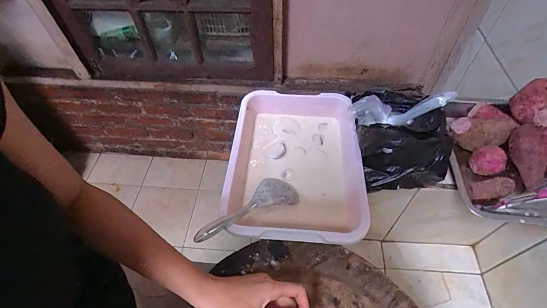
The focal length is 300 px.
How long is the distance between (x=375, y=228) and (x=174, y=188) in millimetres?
1040

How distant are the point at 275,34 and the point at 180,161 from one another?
32.41 inches

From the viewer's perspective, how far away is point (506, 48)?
773 mm

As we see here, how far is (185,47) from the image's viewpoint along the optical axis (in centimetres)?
112.9

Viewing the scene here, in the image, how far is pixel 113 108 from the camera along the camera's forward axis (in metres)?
1.301

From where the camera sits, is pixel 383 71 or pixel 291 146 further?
pixel 383 71

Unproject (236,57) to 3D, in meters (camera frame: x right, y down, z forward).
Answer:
(-0.145, -0.373, 1.154)

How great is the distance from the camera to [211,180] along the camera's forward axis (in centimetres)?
147.5

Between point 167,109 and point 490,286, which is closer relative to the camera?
point 490,286

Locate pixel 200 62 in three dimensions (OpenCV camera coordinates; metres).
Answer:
(-0.289, -0.362, 1.177)

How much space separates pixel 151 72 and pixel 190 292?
108.7 cm

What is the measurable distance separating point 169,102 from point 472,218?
43.96 inches

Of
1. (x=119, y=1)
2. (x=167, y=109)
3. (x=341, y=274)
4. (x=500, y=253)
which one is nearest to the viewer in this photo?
(x=341, y=274)

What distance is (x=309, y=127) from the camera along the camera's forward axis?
643 millimetres

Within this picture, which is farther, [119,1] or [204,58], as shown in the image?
[204,58]

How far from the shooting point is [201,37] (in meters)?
1.134

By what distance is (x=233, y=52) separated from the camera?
1147mm

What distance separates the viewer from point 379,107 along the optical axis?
53.7cm

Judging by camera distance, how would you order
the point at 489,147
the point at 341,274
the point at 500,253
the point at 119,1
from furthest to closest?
the point at 119,1 → the point at 500,253 → the point at 489,147 → the point at 341,274

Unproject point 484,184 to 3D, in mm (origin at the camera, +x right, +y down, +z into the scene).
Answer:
(382, 54, 536)

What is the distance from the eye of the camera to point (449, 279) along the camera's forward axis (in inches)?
28.91

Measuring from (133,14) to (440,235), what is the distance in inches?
45.84

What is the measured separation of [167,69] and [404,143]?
1.013 m
